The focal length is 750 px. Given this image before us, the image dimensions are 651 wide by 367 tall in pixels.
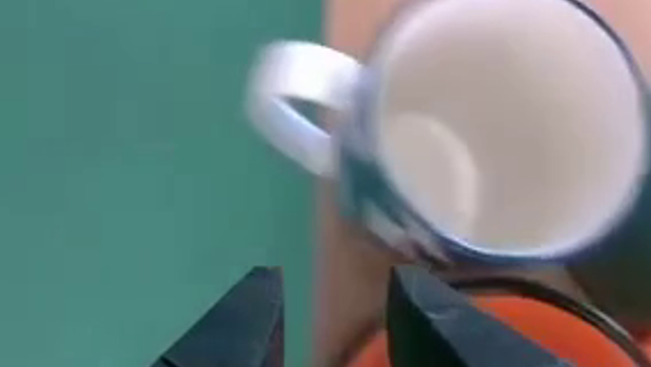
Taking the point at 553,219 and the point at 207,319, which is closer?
the point at 207,319

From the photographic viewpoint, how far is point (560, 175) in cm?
24.3

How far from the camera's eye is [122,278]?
0.429 meters

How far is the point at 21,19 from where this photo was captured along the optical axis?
17.57 inches

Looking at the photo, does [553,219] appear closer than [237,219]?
Yes

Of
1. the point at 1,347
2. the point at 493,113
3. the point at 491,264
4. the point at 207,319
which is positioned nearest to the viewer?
the point at 207,319

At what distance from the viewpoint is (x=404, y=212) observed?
0.211m

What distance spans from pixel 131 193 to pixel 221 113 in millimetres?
73

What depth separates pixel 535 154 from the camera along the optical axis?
250 millimetres

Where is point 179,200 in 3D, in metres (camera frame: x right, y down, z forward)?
(-0.087, 0.010, 0.444)

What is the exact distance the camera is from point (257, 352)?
0.078 metres

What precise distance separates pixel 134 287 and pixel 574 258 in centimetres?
28.2

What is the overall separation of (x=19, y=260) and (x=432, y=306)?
1.244ft

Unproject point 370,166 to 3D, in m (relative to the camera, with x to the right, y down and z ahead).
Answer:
(0.013, -0.005, 0.216)

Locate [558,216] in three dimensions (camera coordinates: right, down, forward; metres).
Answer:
(0.072, 0.010, 0.236)

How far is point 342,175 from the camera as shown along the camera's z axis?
0.238 meters

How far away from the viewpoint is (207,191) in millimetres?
448

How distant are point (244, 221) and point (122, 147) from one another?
0.279ft

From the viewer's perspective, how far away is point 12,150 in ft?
1.412

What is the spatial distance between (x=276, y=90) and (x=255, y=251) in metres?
0.221

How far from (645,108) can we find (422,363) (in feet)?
0.543

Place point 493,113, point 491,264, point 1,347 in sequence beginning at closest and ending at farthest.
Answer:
point 491,264, point 493,113, point 1,347

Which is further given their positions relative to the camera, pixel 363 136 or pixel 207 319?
pixel 363 136
